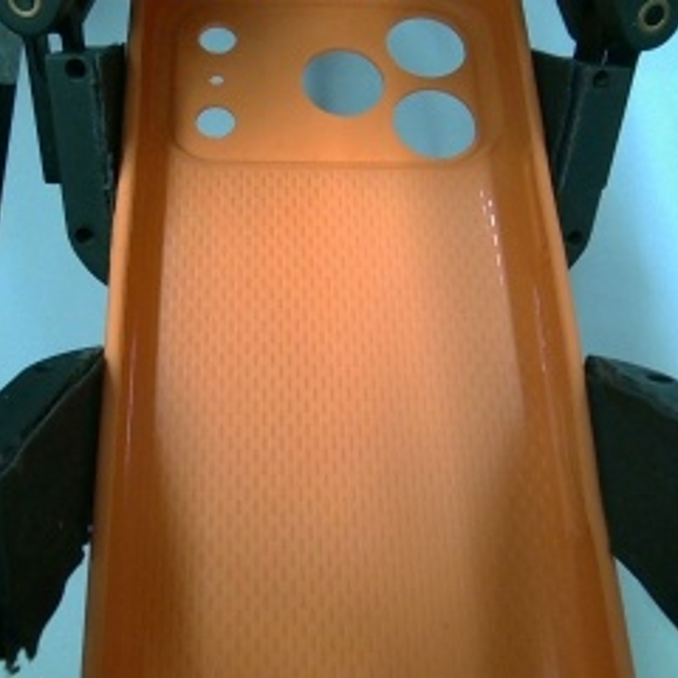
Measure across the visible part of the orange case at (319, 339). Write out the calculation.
True size ~ 6.8 cm
Edges: (108, 339), (574, 339)
Size in pixels = 574 - 108 = 466 px
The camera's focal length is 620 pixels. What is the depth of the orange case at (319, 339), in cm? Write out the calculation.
Distance from the camera = focal length * true size / size in pixels = 620 * 6.8 / 466 = 9.0 cm
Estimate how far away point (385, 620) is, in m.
0.083
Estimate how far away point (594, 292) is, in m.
0.208
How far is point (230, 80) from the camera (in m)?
0.108
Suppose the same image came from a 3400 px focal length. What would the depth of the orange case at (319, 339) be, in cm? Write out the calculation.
Distance from the camera = focal length * true size / size in pixels = 3400 * 6.8 / 466 = 49.6 cm
